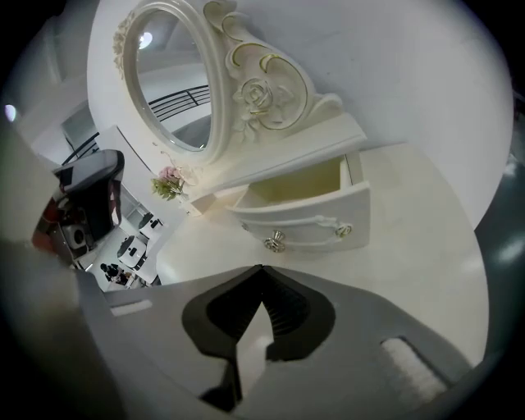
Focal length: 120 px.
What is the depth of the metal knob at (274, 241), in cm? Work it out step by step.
Physical span ≈ 2.4 cm
Endpoints: (274, 230), (274, 252)
Span in pixels = 252 - 230 = 22 px
Depth = focal length × physical span / span in pixels = 120 × 2.4 / 22 = 13.1 cm
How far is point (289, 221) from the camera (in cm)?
10.9
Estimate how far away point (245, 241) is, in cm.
23.0
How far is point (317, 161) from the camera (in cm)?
10.8
